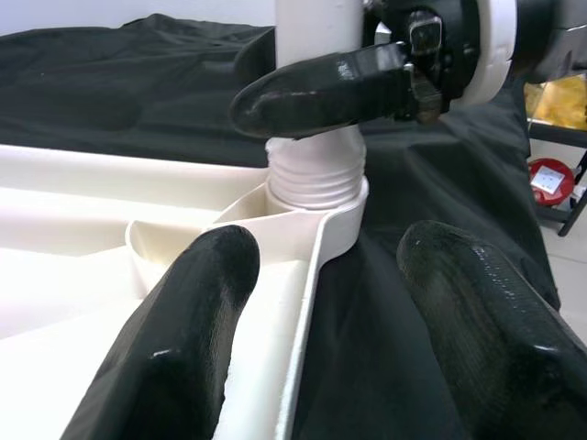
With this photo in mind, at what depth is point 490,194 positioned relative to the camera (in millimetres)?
247

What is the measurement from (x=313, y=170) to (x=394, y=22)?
0.069 metres

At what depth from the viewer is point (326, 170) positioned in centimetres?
17.4

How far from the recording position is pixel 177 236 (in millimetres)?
183

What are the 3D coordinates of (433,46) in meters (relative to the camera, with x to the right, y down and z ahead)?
(0.047, -0.061, 0.130)

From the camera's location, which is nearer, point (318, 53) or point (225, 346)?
point (225, 346)

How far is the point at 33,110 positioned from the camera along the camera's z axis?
312mm

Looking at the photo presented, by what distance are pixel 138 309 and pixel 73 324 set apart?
106mm

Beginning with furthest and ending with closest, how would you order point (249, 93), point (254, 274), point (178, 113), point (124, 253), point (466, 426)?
point (178, 113), point (124, 253), point (249, 93), point (254, 274), point (466, 426)

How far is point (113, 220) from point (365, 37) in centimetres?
15.1

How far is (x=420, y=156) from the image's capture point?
27.3 centimetres

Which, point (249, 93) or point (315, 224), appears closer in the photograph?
point (249, 93)

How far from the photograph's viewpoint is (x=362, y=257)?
0.197m

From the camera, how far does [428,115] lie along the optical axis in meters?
0.140

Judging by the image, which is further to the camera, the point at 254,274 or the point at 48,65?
the point at 48,65

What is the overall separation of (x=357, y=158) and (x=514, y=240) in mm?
114

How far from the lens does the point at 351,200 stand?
0.185m

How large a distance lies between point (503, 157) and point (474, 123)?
0.054m

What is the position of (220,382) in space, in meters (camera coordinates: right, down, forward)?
(-0.014, 0.030, 0.069)

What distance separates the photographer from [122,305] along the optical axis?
0.155 m

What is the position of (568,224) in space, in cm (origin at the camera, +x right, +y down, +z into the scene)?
(75.9, 0.9, 104.5)

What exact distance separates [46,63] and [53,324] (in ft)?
1.176

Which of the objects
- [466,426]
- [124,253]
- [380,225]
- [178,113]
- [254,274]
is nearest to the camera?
[466,426]
